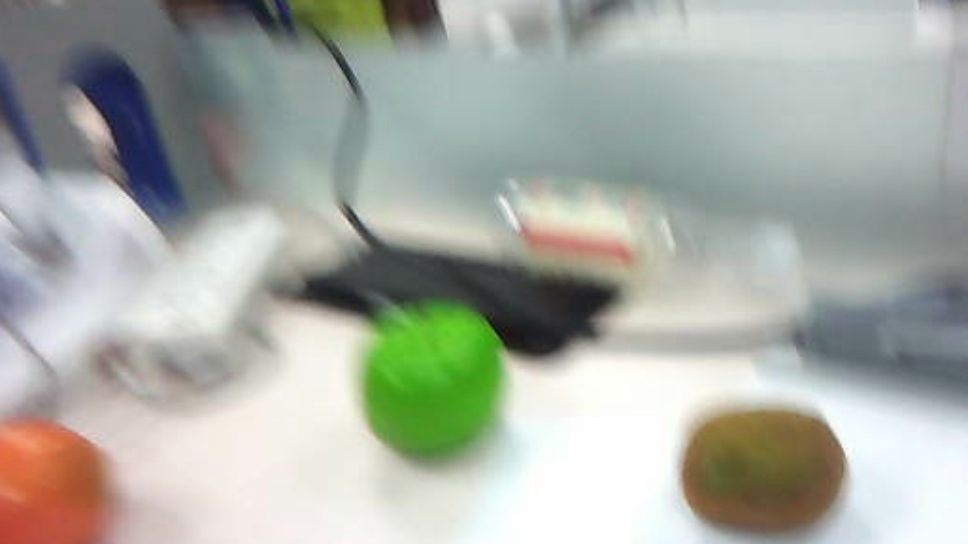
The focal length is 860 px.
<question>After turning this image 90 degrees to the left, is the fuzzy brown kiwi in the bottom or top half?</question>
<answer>top</answer>
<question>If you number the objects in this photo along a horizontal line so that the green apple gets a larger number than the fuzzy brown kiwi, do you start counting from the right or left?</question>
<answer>right</answer>
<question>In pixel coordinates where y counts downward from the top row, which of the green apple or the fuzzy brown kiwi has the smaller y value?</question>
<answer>the green apple</answer>
